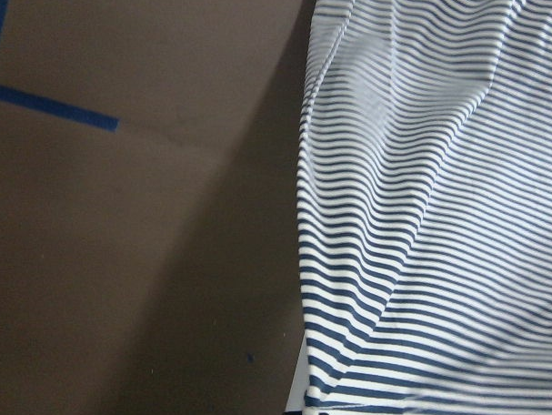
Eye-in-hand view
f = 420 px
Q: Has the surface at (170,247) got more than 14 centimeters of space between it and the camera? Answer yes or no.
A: yes
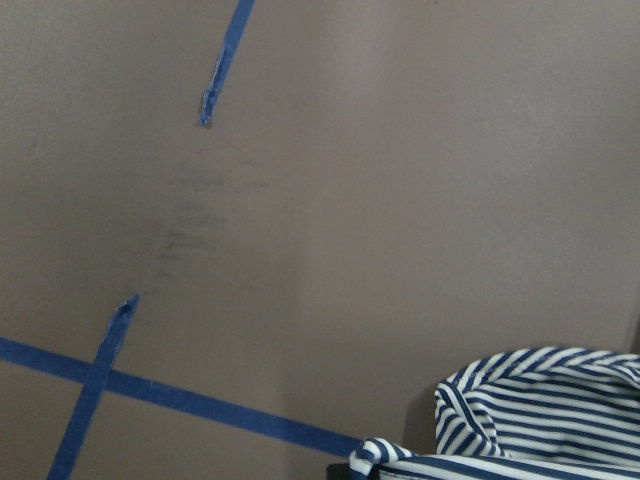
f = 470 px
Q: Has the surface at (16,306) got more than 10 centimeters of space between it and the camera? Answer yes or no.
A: yes
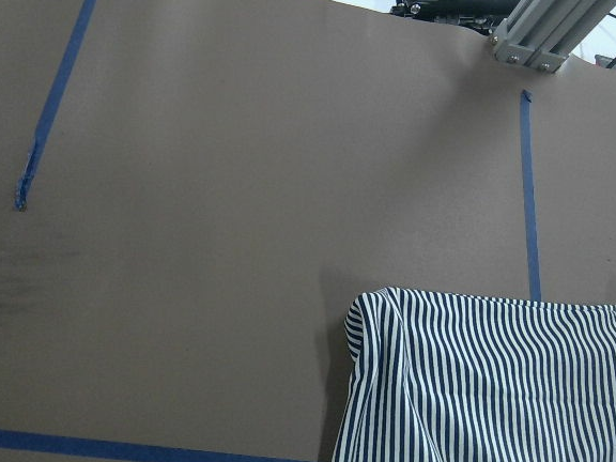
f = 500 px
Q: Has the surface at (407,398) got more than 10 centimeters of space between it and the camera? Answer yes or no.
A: yes
